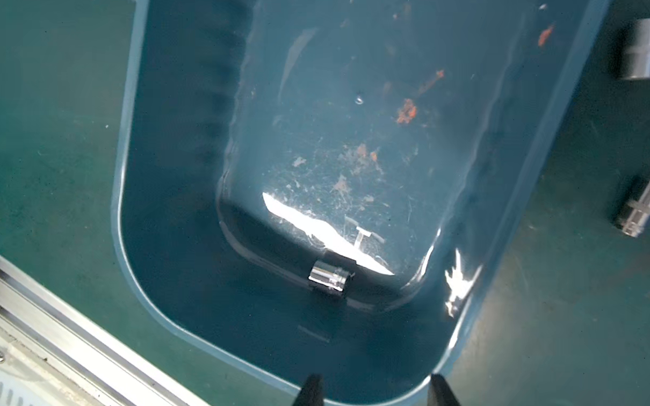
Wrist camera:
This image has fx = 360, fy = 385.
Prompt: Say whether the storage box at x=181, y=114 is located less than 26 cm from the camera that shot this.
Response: yes

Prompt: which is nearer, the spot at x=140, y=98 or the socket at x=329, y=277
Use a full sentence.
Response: Measured from the camera, the closer of the spot at x=140, y=98 and the socket at x=329, y=277 is the spot at x=140, y=98.

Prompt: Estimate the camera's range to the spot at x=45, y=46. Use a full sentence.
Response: The distance between the lens and the spot at x=45, y=46 is 25.4 cm.

